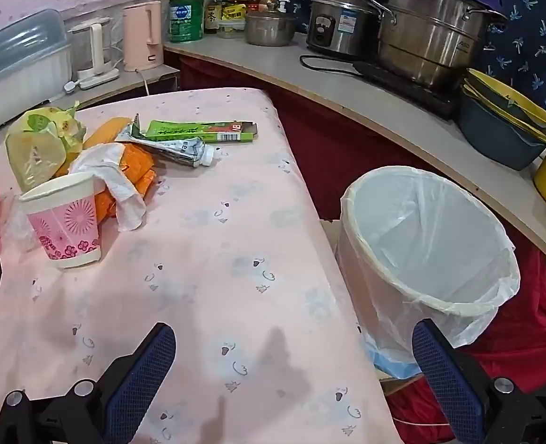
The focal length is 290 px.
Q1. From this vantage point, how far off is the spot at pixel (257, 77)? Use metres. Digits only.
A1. 0.63

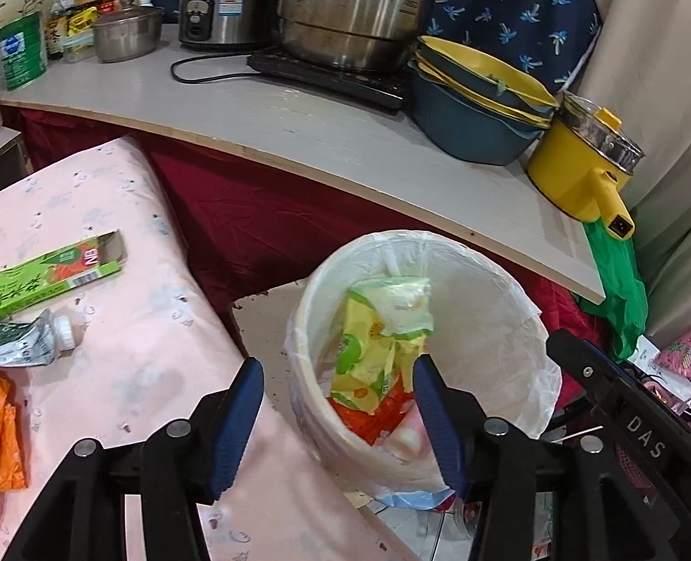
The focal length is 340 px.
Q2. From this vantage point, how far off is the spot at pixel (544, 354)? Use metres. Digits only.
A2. 0.28

